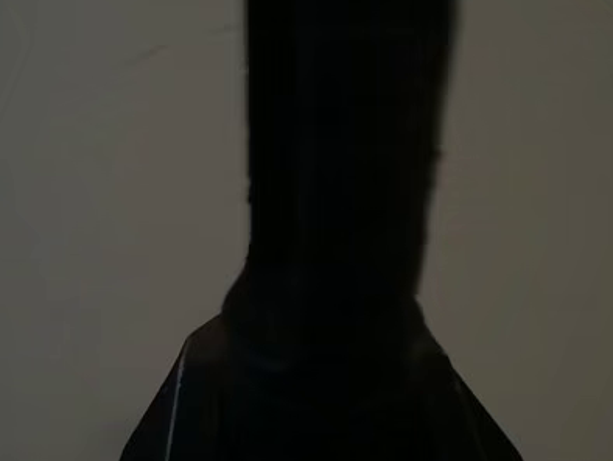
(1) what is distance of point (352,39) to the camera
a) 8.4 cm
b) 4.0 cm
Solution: a)
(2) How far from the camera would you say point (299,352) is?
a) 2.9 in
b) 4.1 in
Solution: a)
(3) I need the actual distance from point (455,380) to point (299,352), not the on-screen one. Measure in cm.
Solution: 2.1 cm
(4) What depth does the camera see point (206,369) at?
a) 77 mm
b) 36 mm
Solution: a)
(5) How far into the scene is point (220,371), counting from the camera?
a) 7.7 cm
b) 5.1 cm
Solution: a)
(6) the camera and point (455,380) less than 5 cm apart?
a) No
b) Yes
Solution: a)
